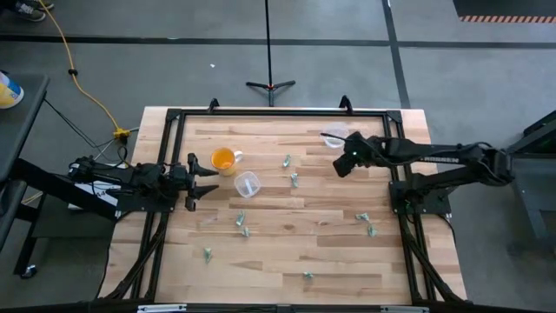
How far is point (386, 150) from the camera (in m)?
0.78
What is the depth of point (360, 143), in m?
0.79
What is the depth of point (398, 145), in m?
0.77
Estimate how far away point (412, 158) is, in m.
0.76
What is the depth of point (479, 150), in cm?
68.4
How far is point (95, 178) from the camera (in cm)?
92.3
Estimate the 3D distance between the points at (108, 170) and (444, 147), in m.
0.98
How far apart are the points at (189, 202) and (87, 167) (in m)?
0.36
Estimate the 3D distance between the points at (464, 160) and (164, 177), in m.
0.83
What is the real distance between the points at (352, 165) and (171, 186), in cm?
58.5
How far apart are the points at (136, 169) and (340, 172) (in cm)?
62.0
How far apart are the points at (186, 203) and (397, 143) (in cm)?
63.0
